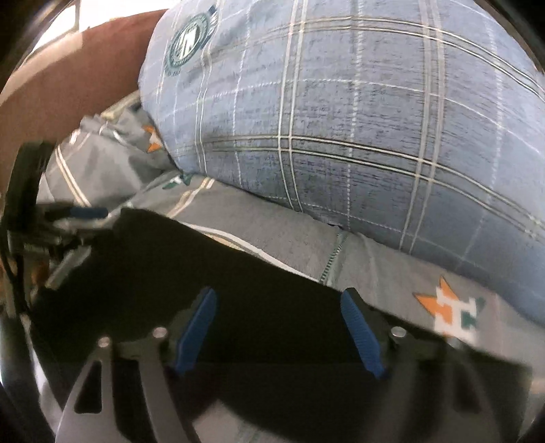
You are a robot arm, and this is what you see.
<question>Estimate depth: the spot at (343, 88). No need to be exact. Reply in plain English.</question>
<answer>0.17 m from the camera.</answer>
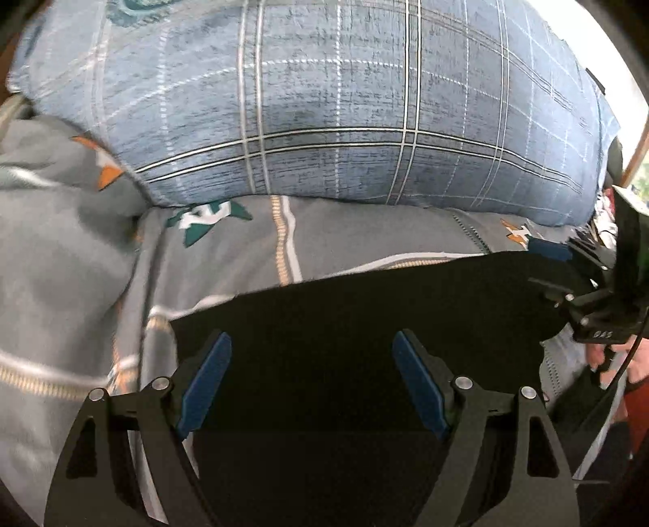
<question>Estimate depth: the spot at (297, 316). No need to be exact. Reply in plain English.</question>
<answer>0.16 m from the camera.</answer>
